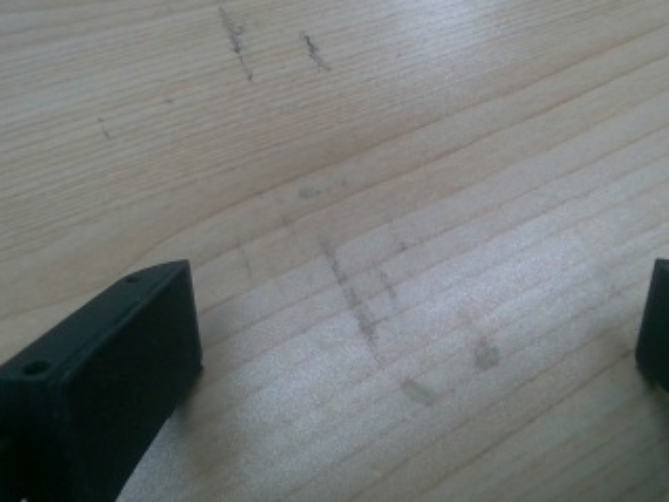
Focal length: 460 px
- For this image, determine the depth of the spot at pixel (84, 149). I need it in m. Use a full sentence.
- The z-distance from the camera to the spot at pixel (84, 149) is 0.133 m.
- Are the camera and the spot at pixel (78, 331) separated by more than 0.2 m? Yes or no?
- no
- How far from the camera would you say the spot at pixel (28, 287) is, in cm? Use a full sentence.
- The estimated depth of the spot at pixel (28, 287) from the camera is 11.7 cm.
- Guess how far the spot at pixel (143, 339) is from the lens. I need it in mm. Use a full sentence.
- From where the picture was taken, the spot at pixel (143, 339) is about 73 mm away.
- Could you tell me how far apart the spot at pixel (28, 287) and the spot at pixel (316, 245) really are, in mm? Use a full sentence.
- The real-world distance between the spot at pixel (28, 287) and the spot at pixel (316, 245) is approximately 71 mm.
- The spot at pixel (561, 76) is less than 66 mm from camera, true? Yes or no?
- no
